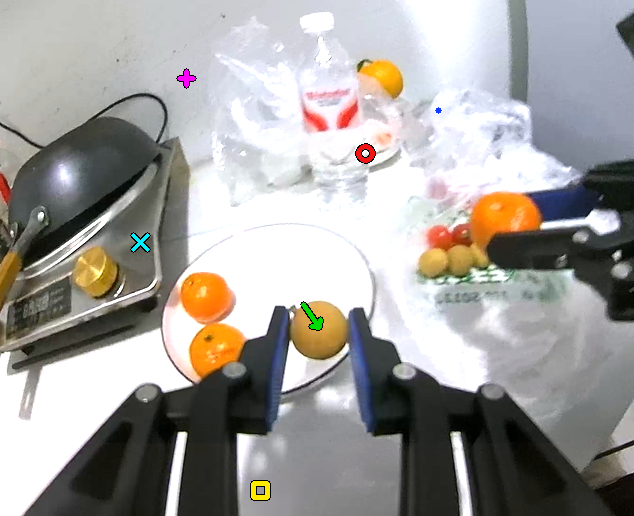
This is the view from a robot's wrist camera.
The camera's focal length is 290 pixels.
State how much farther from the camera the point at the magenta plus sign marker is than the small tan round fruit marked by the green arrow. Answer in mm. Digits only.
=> 341
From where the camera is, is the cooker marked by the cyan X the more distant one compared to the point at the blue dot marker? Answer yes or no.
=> No.
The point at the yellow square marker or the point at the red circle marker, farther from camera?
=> point at the red circle marker
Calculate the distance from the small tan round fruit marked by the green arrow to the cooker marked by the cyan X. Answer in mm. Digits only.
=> 200
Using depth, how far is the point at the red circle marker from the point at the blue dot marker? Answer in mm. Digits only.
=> 103
